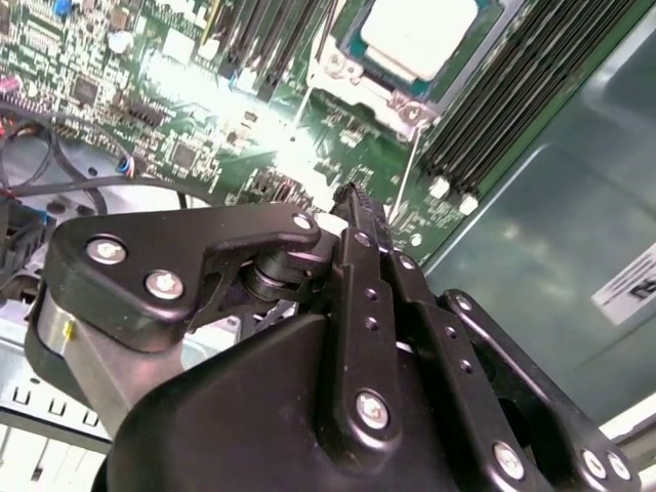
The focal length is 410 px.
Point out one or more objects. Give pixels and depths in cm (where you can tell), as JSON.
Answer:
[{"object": "silvery square cpu", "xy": [414, 36], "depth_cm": 19.0}, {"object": "thin wire socket lever", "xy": [408, 170]}]

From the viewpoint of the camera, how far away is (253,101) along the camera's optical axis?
0.22 meters

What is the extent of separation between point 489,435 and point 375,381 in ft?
0.07

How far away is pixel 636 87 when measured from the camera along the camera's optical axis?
7.15 inches

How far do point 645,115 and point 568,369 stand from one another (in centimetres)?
11.3

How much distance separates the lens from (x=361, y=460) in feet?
0.20

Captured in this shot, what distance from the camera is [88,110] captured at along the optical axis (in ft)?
0.72

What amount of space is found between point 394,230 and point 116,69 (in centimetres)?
17.9

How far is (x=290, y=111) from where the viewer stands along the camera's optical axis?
0.22m

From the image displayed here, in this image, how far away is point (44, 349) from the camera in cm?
7.8

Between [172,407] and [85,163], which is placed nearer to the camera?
[172,407]

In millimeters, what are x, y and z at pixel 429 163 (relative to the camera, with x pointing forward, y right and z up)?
(225, 57, 44)

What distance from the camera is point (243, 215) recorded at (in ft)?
0.35

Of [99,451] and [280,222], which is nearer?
[280,222]

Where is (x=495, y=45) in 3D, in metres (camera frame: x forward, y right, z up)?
(0.198, 0.083, 0.097)

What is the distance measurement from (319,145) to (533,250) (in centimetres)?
12.3

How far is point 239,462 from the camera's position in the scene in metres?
0.06

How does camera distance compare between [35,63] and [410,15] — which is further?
[35,63]
